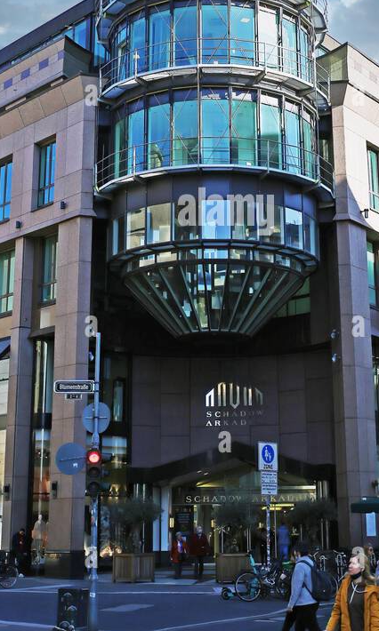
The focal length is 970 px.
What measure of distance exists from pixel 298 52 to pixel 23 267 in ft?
45.9

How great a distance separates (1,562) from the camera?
31.3m

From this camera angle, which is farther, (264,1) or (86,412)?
(264,1)

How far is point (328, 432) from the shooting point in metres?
40.6

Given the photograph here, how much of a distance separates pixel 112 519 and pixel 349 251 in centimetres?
1395

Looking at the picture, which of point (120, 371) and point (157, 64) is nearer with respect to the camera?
point (157, 64)

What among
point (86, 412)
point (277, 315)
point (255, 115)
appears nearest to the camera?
point (86, 412)

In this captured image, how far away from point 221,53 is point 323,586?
84.1 ft

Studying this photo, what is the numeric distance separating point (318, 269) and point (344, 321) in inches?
115

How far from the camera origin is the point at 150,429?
139 feet

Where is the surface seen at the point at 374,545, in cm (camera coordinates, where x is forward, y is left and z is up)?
(3500, -661, -817)

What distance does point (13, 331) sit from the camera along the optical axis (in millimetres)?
39540

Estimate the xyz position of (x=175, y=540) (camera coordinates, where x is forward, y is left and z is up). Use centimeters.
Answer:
(3710, 50, -842)

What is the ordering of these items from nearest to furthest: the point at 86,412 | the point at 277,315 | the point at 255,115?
the point at 86,412 < the point at 255,115 < the point at 277,315

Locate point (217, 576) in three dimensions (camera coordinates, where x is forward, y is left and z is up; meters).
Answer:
(28.88, -0.83, -7.58)

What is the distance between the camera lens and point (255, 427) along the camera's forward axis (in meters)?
42.3

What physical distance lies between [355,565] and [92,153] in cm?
3011

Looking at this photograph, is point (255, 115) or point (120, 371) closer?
point (255, 115)

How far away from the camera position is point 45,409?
39.2 meters

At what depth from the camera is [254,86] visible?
35404mm

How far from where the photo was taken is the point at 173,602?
24.4 m

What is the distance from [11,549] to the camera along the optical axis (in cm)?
3639

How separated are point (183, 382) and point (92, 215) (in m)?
9.62
